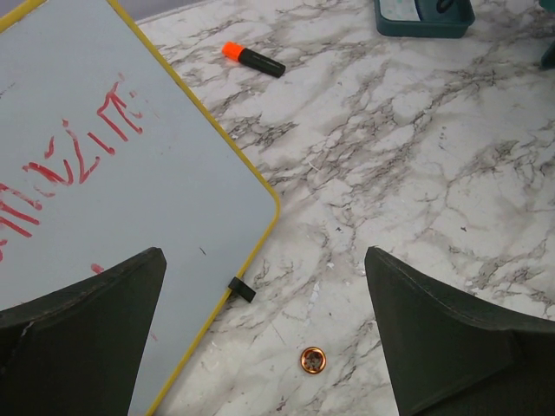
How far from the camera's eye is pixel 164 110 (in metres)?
0.292

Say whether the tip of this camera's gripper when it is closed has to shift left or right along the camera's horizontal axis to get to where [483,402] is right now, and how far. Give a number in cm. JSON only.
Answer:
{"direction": "right", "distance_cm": 4.8}

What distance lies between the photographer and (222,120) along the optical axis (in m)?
0.491

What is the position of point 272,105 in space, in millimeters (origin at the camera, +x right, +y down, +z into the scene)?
(-11, -158, 502)

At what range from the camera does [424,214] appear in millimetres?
421

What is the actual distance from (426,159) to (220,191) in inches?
11.27

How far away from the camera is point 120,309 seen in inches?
4.26

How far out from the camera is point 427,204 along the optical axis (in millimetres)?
428

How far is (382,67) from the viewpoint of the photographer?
53.6 centimetres

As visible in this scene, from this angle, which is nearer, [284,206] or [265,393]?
[265,393]

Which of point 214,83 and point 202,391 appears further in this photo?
point 214,83

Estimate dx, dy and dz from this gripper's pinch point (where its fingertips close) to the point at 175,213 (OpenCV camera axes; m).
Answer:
(-0.088, -0.018, 0.159)

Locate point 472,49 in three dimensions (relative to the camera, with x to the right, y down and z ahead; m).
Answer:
(0.315, -0.267, 0.552)

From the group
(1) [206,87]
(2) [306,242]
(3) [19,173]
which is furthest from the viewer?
(1) [206,87]

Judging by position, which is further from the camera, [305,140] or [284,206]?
[305,140]

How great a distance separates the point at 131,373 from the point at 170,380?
0.234 meters

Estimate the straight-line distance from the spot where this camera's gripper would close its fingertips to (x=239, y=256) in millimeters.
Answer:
217

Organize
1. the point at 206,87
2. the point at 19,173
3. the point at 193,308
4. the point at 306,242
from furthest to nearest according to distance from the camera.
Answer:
the point at 206,87 > the point at 306,242 > the point at 193,308 > the point at 19,173

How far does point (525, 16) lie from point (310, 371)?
0.687 m

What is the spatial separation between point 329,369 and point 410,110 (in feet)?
1.222

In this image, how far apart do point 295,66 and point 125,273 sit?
500 millimetres

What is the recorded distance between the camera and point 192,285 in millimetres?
326

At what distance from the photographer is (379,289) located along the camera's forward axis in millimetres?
131

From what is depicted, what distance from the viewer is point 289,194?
436 mm

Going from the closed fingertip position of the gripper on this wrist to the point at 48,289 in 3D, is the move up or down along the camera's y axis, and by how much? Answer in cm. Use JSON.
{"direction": "down", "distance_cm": 3.8}

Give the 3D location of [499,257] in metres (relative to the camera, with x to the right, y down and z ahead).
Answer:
(0.258, 0.054, 0.396)

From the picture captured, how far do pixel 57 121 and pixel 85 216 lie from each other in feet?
0.232
